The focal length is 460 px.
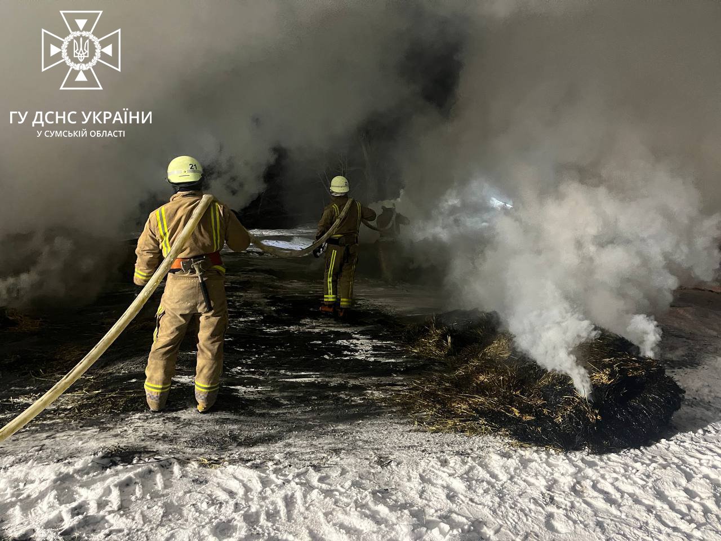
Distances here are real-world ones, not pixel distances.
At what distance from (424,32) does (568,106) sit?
11.3 ft

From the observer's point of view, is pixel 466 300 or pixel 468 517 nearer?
pixel 468 517

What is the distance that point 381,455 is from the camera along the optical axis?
2988 millimetres

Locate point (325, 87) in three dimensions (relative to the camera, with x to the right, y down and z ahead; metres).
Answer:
(-0.65, -3.43, 8.55)

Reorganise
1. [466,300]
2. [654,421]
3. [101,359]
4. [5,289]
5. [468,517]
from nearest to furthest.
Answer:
[468,517] → [654,421] → [101,359] → [5,289] → [466,300]

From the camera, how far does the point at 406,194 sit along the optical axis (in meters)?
12.1

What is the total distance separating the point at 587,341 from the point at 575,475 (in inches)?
58.9

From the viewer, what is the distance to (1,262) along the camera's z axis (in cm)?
570

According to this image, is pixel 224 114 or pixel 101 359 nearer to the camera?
pixel 101 359

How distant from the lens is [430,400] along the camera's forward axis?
12.5 ft

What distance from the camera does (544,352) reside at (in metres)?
4.03

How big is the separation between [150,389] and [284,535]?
5.61ft

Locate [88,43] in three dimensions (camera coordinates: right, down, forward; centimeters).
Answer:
(-344, -287, 578)

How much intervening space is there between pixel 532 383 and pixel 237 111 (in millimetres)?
6719

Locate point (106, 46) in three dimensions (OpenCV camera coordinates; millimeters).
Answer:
(-3229, -2849, 5816)

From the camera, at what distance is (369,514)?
2.37 meters

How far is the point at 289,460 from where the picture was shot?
288 centimetres

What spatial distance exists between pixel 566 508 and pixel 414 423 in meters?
1.19

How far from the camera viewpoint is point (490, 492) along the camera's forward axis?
2617 mm

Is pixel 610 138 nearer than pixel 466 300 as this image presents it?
Yes

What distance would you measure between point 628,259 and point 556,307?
92 centimetres

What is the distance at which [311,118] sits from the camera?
964 cm

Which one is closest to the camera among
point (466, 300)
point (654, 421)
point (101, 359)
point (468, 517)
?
point (468, 517)
